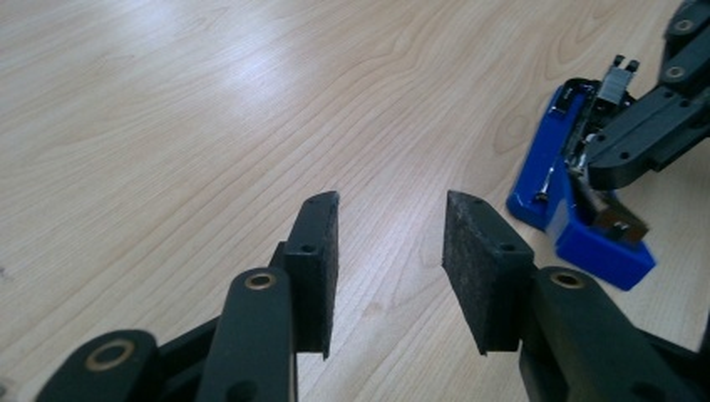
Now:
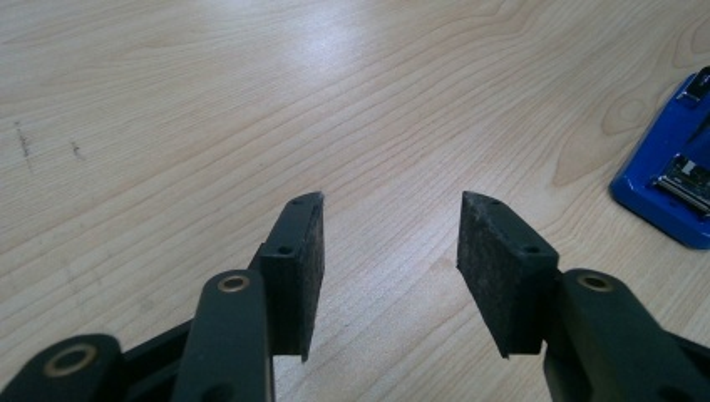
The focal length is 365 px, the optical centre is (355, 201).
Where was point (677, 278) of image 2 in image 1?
hidden
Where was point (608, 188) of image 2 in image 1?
[505, 205]
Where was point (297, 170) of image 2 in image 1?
[229, 245]
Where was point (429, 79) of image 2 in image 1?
[339, 129]
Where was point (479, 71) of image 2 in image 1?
[384, 112]
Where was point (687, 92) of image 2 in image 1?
[555, 107]
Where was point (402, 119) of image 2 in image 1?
[320, 174]
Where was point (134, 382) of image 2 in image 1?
on the gripper
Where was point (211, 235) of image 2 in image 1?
[157, 328]
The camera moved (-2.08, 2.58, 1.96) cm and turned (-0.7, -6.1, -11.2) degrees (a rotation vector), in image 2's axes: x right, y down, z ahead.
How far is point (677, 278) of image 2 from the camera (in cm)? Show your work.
In image 1: hidden, so can't triangulate
Estimated depth: about 16.1 cm
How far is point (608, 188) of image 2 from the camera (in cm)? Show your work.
In image 1: (505, 205)
Lens distortion: small
Corrected for the turn = (505, 205) rotated by (0.7, 6.1, 11.2) degrees = (549, 235)
Disparity in x = 549 - 608 = -59 px
Pixels from centre = 549 - 355 = 194 px
Depth = (focal length * move right - pixels from centre * move ahead) / disparity = (365 * (-2.08) - 194 * 1.96) / (-59) = (-759.2 - 380.24) / (-59) = -1139.44 / (-59) = 19.3 cm
